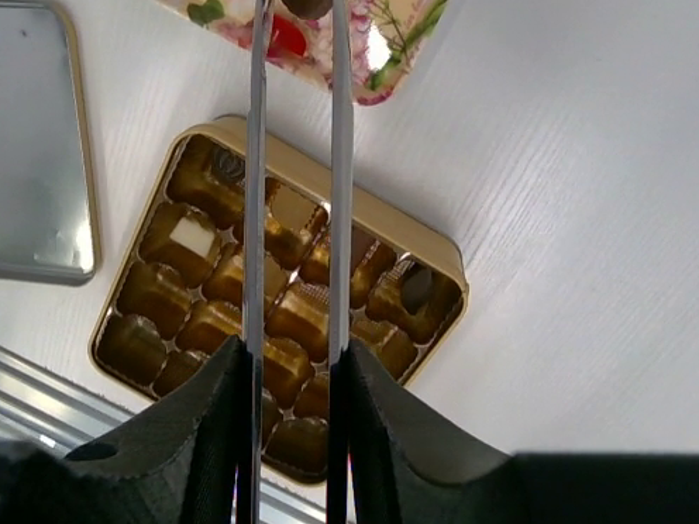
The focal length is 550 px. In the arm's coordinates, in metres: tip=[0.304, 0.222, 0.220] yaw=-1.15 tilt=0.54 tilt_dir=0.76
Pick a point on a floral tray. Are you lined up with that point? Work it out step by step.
Floral tray: at (409, 4)
Where the gripper would land: (361, 198)
Error right in the picture ≈ 0.019 m
Error up in the picture ≈ 0.102 m
Picture right, in the arm's axes = (cos(yaw), sin(yaw)) = (cos(-1.15), sin(-1.15)) = (0.408, -0.913)
Picture up, in the arm's axes = (-sin(yaw), cos(yaw)) = (0.913, 0.408)
Move = error right × picture right + error up × picture up = 0.019 × (0.408, -0.913) + 0.102 × (0.913, 0.408) = (0.101, 0.024) m
Target = tip + move = (0.304, 0.222) + (0.101, 0.024) = (0.405, 0.246) m
Distance to move = √(0.101² + 0.024²) = 0.104 m
Lined up (within 0.02 m)? 0.104 ≥ 0.02, so no
